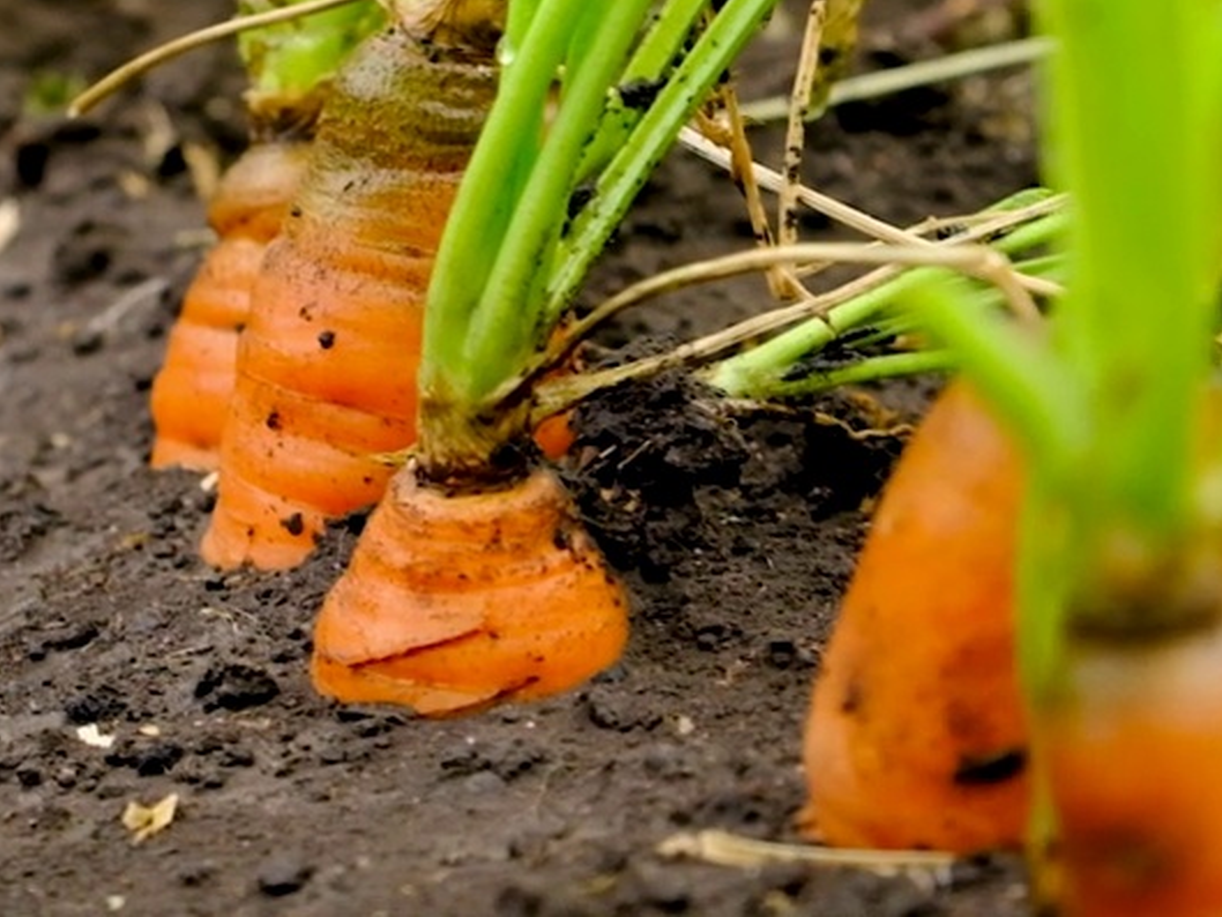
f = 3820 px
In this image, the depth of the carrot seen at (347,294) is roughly 51.0 cm.
